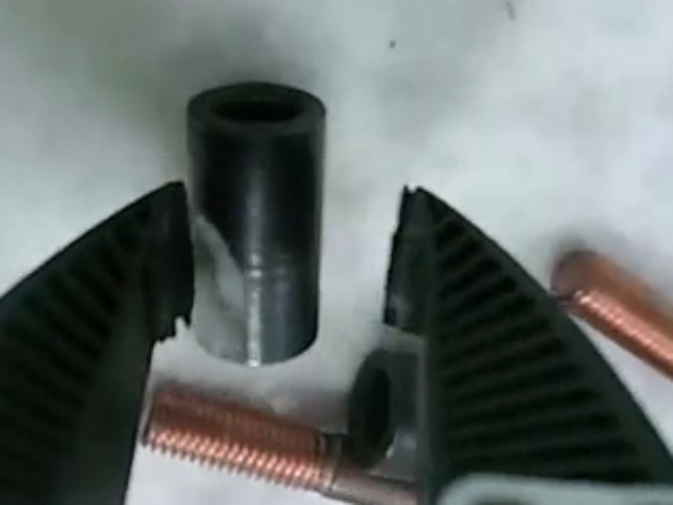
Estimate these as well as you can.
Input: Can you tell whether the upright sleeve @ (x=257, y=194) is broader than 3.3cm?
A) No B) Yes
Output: A
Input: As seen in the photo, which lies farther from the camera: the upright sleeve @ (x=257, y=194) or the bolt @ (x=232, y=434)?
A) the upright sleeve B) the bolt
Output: B
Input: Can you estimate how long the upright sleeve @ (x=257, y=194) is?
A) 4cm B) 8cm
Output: A
